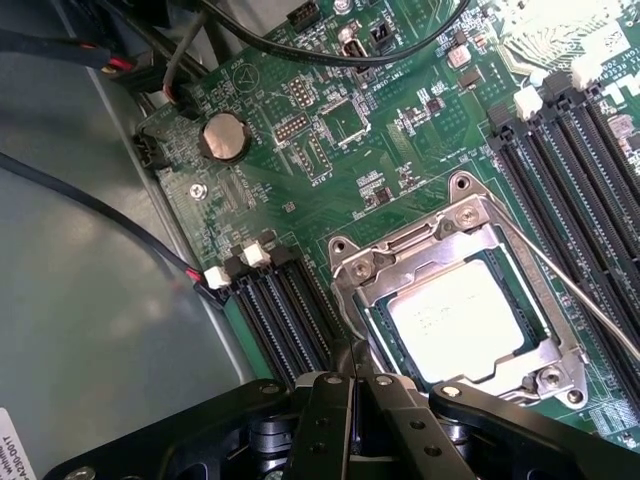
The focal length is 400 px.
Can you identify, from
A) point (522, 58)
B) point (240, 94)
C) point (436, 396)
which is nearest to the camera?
point (436, 396)

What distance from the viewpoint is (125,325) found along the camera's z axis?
0.132 m

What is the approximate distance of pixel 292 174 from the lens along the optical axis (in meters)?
0.172

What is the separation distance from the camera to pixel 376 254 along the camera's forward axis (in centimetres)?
16.2

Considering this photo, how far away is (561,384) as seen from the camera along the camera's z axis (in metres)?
0.149

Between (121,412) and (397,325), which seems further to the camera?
(397,325)

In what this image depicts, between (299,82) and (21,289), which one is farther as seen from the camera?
(299,82)

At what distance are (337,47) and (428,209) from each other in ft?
0.254

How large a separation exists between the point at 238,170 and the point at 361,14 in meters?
0.083

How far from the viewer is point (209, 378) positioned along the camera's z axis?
15.8cm

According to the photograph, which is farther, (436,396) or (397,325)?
(397,325)

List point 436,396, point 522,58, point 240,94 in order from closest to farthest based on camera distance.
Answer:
point 436,396 → point 522,58 → point 240,94

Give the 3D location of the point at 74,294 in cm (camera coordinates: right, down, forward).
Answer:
(-7.5, 1.5, 11.9)

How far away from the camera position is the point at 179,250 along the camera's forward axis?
0.180m

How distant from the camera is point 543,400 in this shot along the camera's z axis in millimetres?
154

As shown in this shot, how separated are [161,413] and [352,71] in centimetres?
14.7

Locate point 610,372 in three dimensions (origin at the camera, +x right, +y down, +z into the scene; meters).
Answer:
(0.111, 0.049, 0.149)

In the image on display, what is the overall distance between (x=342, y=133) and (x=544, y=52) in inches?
3.21

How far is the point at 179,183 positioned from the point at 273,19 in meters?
0.088

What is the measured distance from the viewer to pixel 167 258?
167mm

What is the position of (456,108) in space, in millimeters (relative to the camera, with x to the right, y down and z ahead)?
(54, -54, 155)

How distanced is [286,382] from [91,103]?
15.0cm

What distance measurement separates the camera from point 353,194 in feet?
0.546
